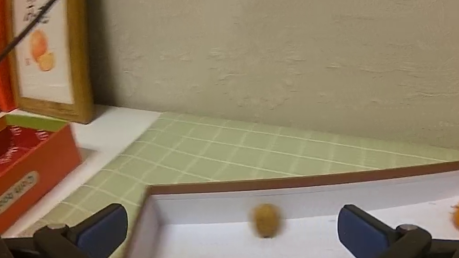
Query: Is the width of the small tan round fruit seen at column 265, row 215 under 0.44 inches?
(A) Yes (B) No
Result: B
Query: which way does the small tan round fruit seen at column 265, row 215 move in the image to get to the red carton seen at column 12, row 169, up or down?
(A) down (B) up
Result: B
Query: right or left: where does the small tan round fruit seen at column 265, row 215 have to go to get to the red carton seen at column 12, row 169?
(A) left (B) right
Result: A
